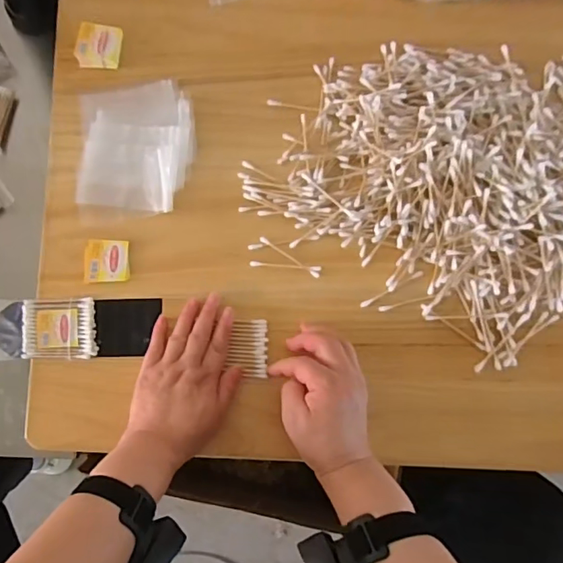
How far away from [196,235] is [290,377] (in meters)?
0.181

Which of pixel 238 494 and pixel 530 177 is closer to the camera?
pixel 530 177

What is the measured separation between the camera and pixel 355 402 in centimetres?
46.7

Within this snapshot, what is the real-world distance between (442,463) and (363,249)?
235 millimetres

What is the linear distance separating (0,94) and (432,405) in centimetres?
60.4

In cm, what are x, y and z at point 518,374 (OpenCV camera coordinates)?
(22.4, 9.6, 56.1)

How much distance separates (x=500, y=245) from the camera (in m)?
0.564

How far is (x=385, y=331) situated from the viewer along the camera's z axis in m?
0.562

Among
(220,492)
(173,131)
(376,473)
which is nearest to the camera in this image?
(376,473)

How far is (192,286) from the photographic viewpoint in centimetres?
53.9

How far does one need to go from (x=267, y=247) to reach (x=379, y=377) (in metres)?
0.178

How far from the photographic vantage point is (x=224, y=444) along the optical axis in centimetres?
49.6

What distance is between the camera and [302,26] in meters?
0.635

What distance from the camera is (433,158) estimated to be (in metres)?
0.582

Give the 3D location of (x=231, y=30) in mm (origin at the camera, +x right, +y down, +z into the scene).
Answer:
(-65, -277, 630)

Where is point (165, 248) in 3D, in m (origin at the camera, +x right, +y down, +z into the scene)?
(-0.125, -0.033, 0.544)

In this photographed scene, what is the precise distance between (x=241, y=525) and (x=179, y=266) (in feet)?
2.035

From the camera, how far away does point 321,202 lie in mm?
569

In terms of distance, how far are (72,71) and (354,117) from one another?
0.311 m

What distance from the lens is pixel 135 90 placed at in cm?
58.2

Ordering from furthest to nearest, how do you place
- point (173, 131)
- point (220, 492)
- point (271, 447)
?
point (220, 492) > point (173, 131) > point (271, 447)

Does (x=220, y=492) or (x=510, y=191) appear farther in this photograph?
(x=220, y=492)
